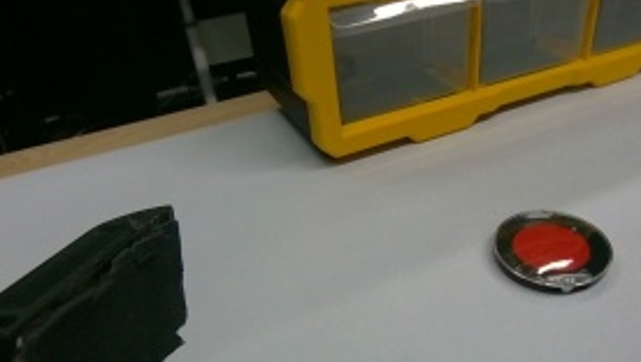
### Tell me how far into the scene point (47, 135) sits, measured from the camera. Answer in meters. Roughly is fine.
1.81 m.

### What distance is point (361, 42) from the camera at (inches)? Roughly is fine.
13 in.

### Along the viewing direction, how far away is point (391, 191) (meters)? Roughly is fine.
0.34 m.

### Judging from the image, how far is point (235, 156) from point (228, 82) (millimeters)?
1637 mm.

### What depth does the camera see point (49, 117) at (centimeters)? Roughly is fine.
180 cm.

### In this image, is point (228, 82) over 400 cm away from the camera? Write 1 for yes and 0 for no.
0

